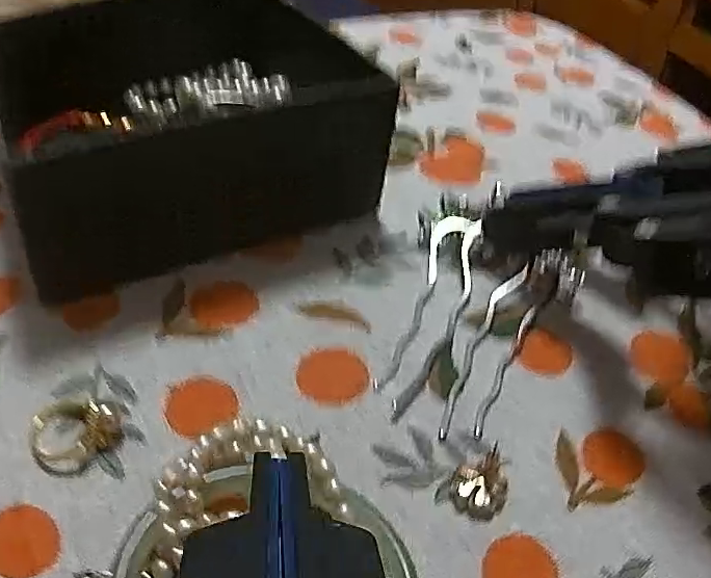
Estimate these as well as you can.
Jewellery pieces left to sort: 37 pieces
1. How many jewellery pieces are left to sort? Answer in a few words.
37 pieces.
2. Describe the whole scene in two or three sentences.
A table covered with a pale cloth printed with round fruits and leaves holds several pieces of jewellery, including a gold-coloured ring and a string of pearl-like beads on a round dish. A black open box at the back holds more shiny items. Dark gripper parts reach in from the right and from the bottom, and the one on the right is by some silvery hairpins.
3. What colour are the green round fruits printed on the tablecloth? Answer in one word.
Orange.
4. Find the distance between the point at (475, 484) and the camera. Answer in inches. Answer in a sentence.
The point at (475, 484) lies at roughly 6.5 inches from the camera.
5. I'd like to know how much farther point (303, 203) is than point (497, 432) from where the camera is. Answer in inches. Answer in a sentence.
Subtracting the depth of point (497, 432) from that of point (303, 203) gives 1.5 inches.
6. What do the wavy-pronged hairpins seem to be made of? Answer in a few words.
Silver-coloured metal.
